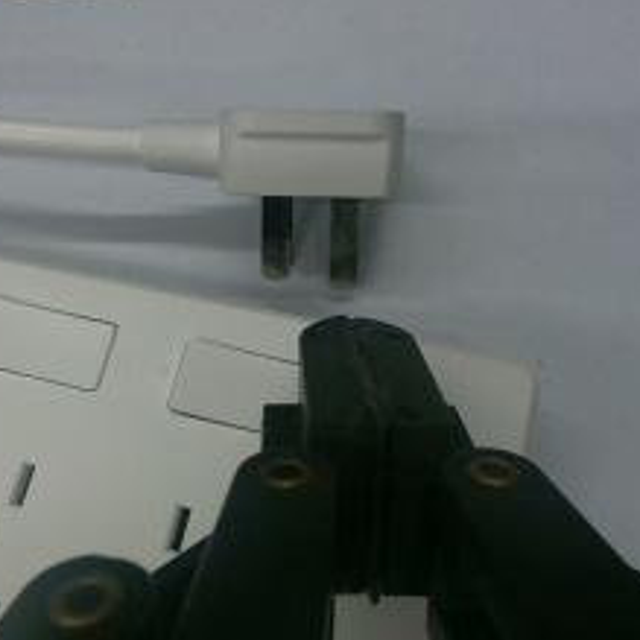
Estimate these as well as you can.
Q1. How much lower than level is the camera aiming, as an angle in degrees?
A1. 72

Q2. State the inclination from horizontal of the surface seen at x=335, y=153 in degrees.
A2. 35

